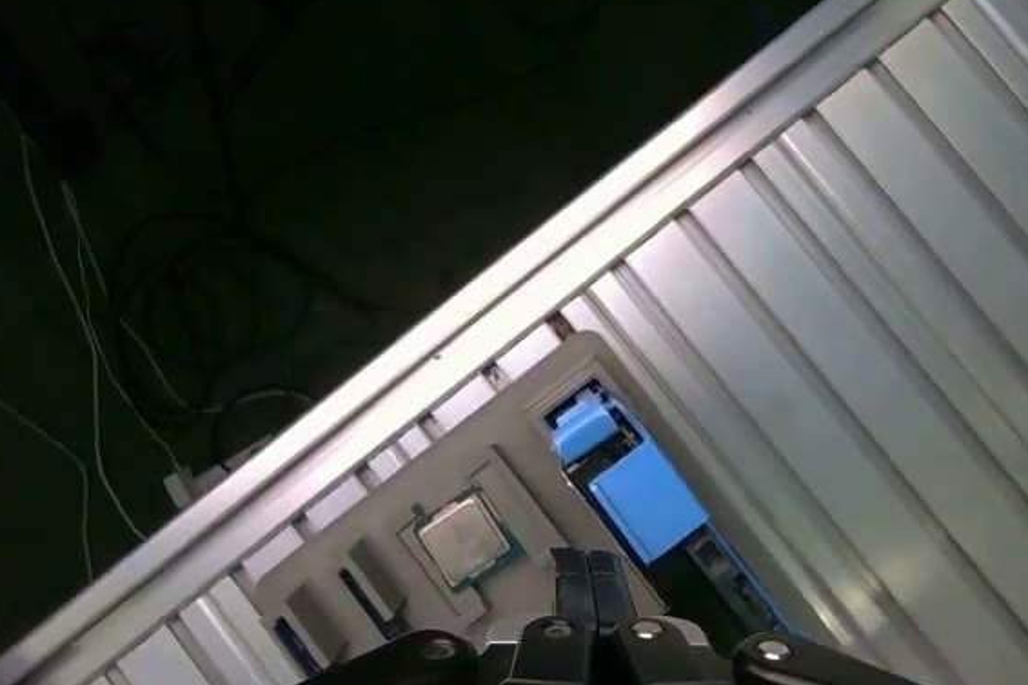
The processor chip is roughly 3.4 centimeters across.
